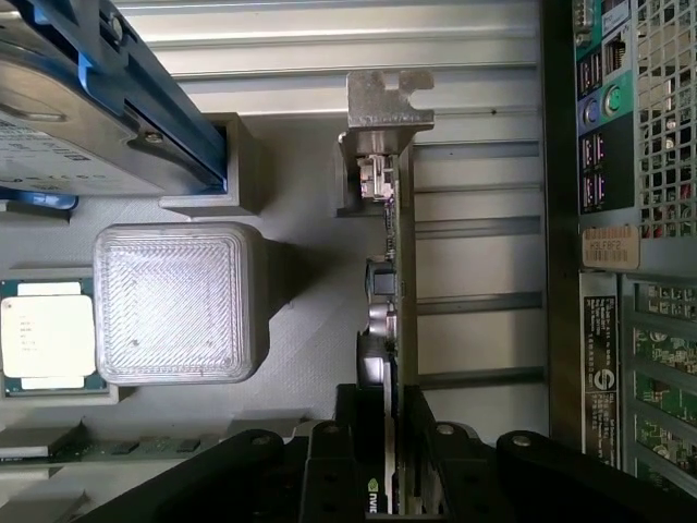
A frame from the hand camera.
Prompt: The surface at 603,132 — depth in cm?
Response: 18.1 cm

Prompt: Distance from the processor chip at 44,339 to the silver bracket at 387,104 in cm?
Response: 18.6 cm

Prompt: Tell me the distance from the camera to the surface at 90,462. In cm, please.
Response: 19.5 cm

